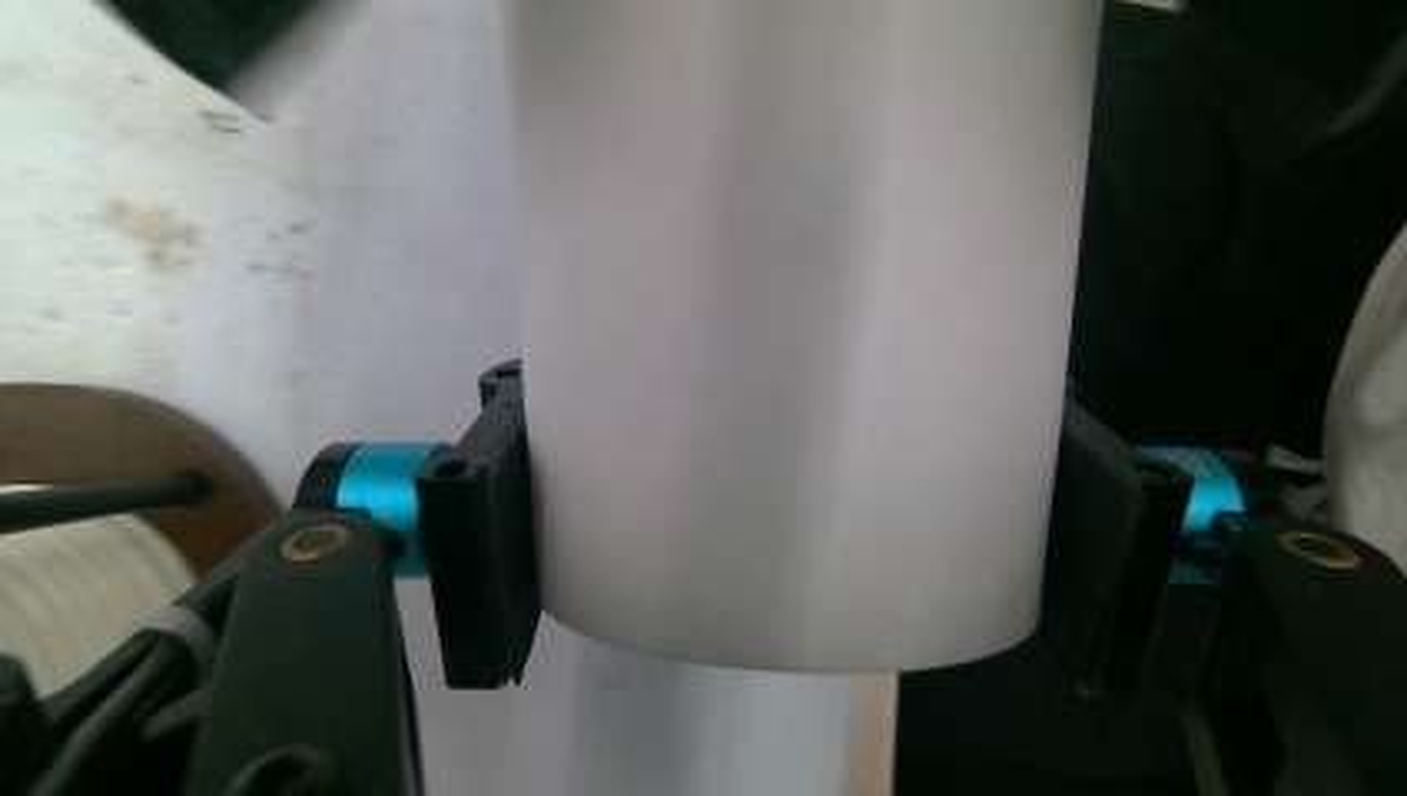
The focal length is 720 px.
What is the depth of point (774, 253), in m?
0.062
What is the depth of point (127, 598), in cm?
13.7
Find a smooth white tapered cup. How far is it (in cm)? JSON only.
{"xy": [798, 333], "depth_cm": 6.3}
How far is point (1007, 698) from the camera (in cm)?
30.5
